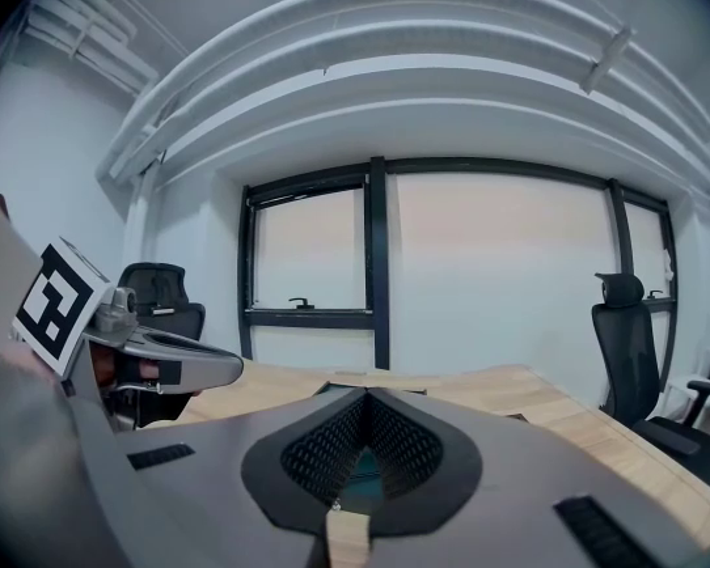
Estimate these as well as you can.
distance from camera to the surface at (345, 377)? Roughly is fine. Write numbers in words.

sixty-five centimetres

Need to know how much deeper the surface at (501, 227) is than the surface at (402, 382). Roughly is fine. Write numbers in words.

thirty centimetres

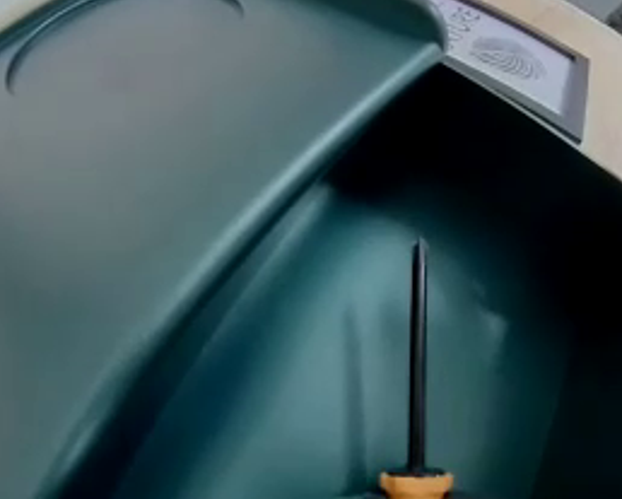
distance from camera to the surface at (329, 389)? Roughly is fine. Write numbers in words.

twelve centimetres

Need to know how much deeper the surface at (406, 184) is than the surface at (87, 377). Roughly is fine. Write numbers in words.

eleven centimetres

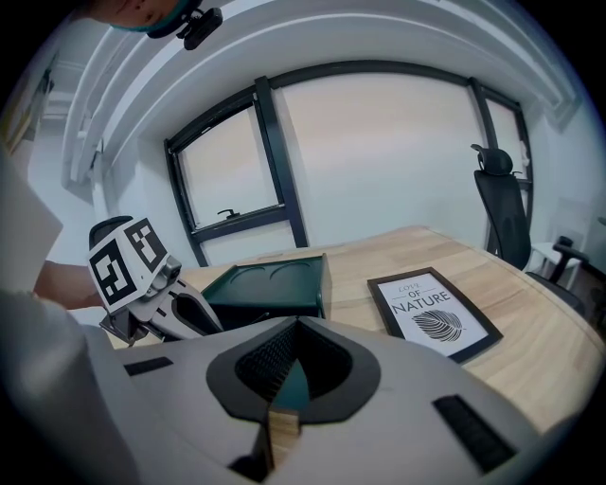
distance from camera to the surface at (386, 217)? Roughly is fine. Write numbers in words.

eighty-one centimetres

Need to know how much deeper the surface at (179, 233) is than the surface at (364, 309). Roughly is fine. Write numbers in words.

sixty-eight centimetres

